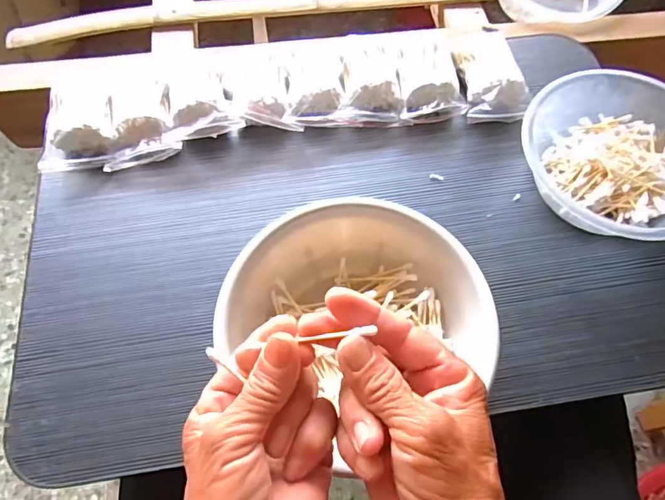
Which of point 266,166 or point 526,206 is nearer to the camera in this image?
point 526,206

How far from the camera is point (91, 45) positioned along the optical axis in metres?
1.168

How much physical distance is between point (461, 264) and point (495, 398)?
0.382ft

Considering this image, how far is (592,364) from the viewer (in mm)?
379

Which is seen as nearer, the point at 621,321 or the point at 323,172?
the point at 621,321

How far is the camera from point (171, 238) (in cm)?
45.6

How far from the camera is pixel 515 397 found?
369 mm

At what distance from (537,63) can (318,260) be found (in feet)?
1.157

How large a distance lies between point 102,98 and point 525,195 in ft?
1.374

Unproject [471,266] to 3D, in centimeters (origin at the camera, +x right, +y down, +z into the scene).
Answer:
(10.0, 1.2, 33.8)

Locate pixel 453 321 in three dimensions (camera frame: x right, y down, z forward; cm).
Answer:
(9.4, 5.5, 36.5)

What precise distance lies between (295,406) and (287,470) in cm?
3.1

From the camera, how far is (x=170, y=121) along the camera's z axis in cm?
45.2

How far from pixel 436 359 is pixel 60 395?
1.007 feet

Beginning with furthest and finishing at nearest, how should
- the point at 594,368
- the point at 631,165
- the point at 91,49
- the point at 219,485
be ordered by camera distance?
the point at 91,49, the point at 631,165, the point at 594,368, the point at 219,485

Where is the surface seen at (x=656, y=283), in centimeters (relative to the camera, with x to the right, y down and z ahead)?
(27.8, 2.9, 40.4)

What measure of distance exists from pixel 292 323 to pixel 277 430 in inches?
2.13

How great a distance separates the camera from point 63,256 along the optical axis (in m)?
0.421

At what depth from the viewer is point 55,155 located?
0.452m

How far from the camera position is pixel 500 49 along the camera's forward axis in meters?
0.483

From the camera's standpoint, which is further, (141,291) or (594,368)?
(141,291)

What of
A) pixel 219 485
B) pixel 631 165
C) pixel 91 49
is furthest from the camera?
pixel 91 49

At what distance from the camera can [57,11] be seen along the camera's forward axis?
1.022m
